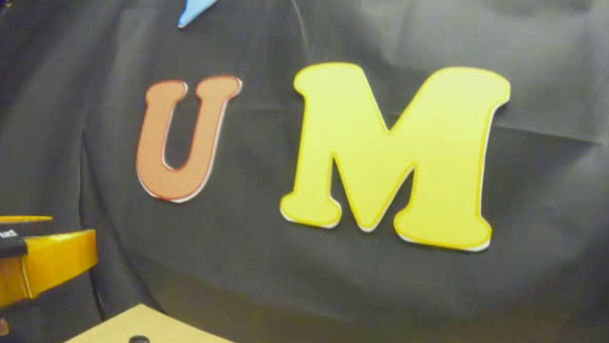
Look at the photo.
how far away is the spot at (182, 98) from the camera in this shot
684 millimeters.
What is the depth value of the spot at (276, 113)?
578 millimeters.
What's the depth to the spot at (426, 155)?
451 millimeters.
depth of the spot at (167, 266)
691 millimeters.
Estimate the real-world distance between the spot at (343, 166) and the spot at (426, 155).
129 millimeters.
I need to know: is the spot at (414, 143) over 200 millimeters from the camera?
Yes.
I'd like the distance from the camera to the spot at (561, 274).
350 millimeters.
